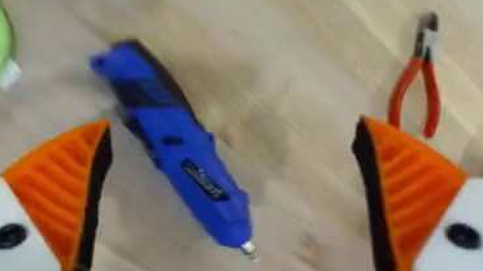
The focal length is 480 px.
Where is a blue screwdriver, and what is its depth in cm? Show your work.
Position in the image: (160, 118)
Edges: (159, 169), (210, 134)
Apparent size = √((210 - 159)² + (169 - 134)²) = 62 px
Real size ≈ 5.2 cm
Depth = focal length · real size / apparent size = 480 · 5.2 / 62 = 40.3 cm
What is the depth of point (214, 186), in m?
0.40
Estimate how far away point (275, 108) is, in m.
0.46
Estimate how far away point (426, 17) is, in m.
0.51
